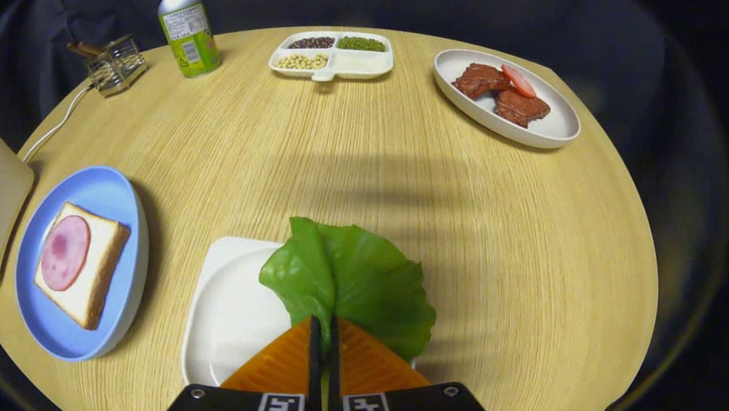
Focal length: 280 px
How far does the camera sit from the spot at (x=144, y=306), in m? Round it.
~0.14 metres.
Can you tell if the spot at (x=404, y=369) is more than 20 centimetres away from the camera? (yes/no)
No.
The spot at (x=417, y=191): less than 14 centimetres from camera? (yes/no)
No.
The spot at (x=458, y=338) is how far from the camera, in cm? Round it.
~15 centimetres.
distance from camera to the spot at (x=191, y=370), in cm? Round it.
~12 centimetres.
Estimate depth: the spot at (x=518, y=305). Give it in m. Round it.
~0.17 metres.
